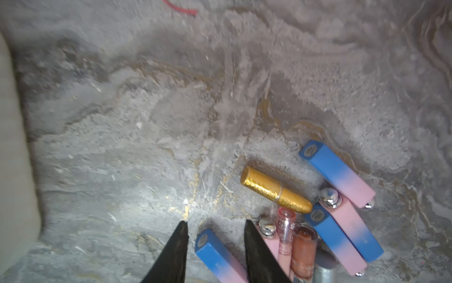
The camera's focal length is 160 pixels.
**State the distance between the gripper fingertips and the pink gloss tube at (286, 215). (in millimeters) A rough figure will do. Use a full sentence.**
From the fingertips, the distance to the pink gloss tube at (286, 215) comes to 92 millimetres.

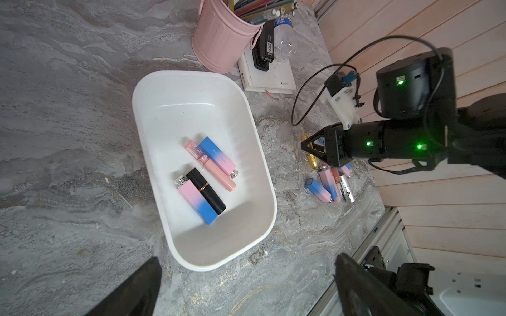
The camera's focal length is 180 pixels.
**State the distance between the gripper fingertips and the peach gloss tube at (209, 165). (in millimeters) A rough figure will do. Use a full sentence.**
From the fingertips, the distance to the peach gloss tube at (209, 165) comes to 207 millimetres.

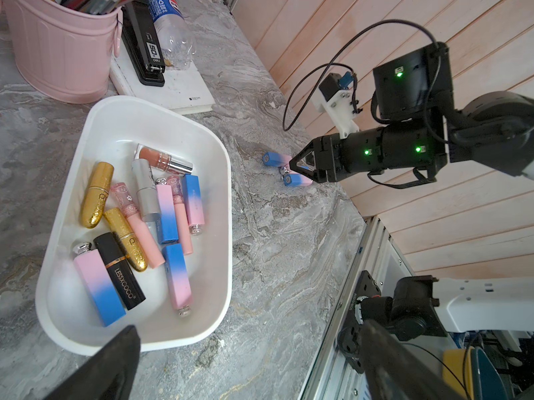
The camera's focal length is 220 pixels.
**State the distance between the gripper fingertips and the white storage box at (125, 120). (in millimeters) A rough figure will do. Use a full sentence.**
From the fingertips, the distance to the white storage box at (125, 120) comes to 270 millimetres.

